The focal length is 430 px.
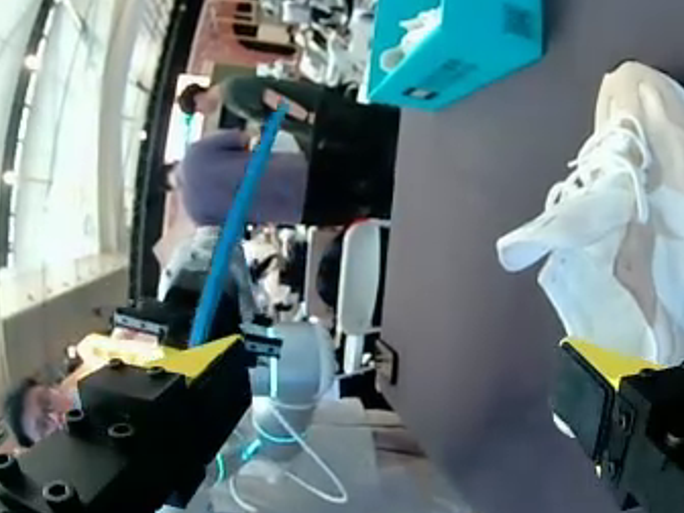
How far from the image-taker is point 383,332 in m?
1.038

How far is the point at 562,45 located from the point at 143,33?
7.588 m

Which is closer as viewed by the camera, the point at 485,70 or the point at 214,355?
the point at 214,355

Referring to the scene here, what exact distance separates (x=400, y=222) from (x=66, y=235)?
6611mm

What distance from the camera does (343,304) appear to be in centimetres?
151.8

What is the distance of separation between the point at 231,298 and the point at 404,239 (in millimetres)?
622

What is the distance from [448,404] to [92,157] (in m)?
6.880

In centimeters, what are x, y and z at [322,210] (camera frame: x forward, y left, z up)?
(214.1, 9.8, 22.7)

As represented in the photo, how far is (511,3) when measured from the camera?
1.374 feet

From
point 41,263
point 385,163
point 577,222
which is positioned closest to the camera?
point 577,222

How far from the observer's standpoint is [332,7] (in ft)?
15.014

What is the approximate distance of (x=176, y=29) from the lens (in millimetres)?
6206

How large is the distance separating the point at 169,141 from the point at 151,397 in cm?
743.7

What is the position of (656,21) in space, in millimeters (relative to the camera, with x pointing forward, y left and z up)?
(257, -272, 198)

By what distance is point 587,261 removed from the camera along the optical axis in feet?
0.892

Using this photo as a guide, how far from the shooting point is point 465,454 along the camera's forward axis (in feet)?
1.933

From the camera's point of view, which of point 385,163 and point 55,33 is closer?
point 385,163

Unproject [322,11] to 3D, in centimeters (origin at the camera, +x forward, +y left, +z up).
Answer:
(467.4, 31.8, 299.2)

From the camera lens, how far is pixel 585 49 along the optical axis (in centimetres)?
36.0

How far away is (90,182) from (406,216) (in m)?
6.652

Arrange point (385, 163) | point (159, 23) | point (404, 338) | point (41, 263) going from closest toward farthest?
point (404, 338)
point (385, 163)
point (41, 263)
point (159, 23)

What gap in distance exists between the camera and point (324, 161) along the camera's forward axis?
197.7 cm

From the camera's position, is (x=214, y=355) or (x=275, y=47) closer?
(x=214, y=355)
